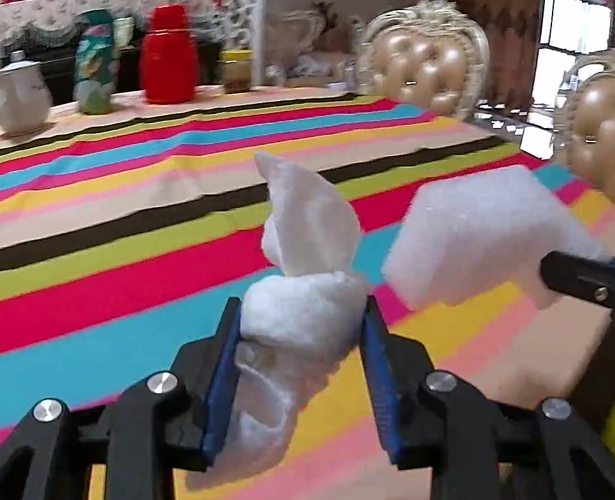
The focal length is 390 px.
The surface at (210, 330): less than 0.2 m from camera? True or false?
false
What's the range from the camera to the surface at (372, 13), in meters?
4.097 m, roughly.
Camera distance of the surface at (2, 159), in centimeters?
Roughly 50.1 cm from the viewpoint.
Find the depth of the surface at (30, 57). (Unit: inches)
Its depth is about 67.4 in.
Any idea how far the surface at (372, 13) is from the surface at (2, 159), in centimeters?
468.7 cm or so.
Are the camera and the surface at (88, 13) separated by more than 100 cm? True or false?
false
